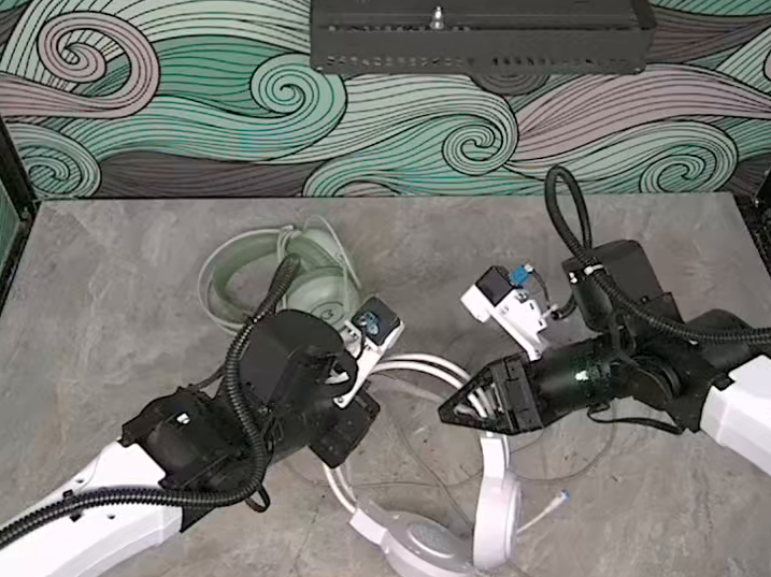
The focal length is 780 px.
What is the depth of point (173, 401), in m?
0.555
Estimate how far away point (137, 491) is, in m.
0.497
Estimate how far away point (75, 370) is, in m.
1.042
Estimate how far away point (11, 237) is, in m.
1.259
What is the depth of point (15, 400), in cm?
101.3
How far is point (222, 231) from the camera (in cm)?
121.4
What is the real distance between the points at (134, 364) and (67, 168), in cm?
38.9
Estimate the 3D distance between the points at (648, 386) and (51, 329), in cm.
81.2
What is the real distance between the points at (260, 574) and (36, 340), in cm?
46.1
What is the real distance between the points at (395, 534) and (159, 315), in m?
0.519
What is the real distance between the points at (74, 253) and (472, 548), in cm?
77.7
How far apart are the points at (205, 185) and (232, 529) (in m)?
0.576
